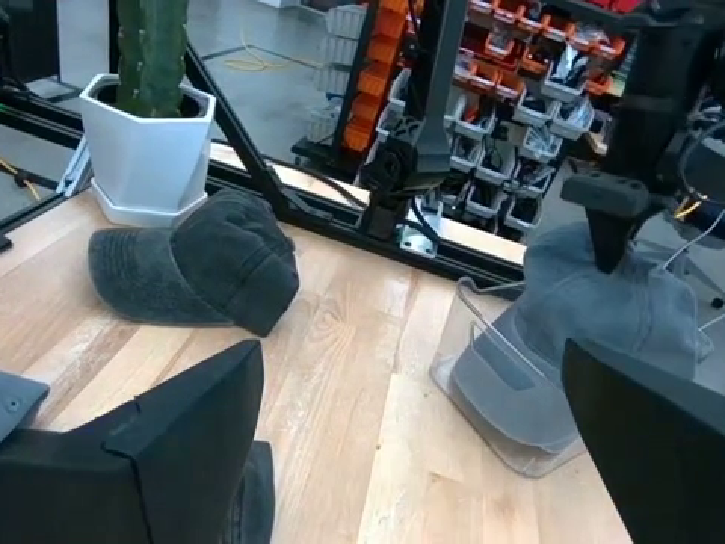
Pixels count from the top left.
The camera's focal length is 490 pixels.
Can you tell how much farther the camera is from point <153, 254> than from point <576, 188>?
103mm
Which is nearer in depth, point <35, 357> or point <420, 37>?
point <35, 357>
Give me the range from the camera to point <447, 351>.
545mm
